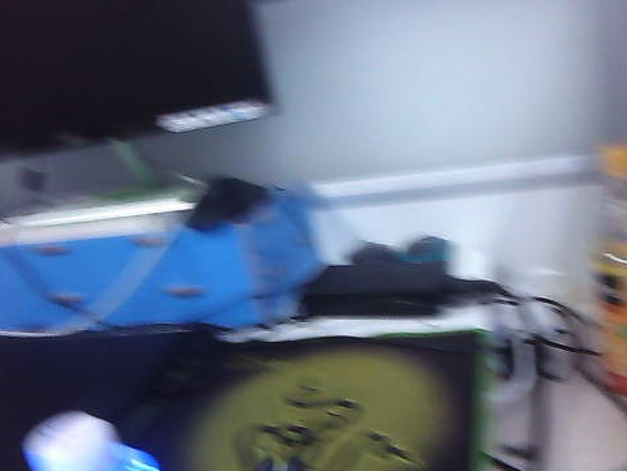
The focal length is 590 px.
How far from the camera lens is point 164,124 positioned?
28.00 inches

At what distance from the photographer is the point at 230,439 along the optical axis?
454 mm

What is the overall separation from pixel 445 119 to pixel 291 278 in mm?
271

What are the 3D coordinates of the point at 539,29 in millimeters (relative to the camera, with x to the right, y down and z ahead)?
(253, -232, 658)

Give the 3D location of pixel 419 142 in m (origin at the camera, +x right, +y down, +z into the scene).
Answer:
(0.133, -0.117, 0.742)

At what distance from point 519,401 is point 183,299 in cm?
35.5

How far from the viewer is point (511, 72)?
682 mm

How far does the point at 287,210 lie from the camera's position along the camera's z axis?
0.711 meters

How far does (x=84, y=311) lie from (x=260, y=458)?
0.358m

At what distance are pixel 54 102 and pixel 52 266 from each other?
199mm

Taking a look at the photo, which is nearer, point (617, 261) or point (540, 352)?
point (617, 261)

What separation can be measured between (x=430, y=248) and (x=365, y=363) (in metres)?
0.210

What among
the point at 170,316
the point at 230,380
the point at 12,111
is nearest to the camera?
the point at 230,380

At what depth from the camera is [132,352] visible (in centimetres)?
56.3

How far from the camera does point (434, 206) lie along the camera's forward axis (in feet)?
2.392

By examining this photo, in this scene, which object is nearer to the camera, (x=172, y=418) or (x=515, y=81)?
(x=172, y=418)

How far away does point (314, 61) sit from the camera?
741 mm

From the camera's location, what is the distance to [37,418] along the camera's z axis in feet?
1.601

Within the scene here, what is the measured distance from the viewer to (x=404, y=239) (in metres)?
0.739

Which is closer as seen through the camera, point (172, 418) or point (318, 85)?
point (172, 418)

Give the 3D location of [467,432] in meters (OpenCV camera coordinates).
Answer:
(0.104, 0.134, 0.402)

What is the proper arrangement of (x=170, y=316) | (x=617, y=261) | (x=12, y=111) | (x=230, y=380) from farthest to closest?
(x=12, y=111)
(x=170, y=316)
(x=230, y=380)
(x=617, y=261)

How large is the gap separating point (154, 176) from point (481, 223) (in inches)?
18.25
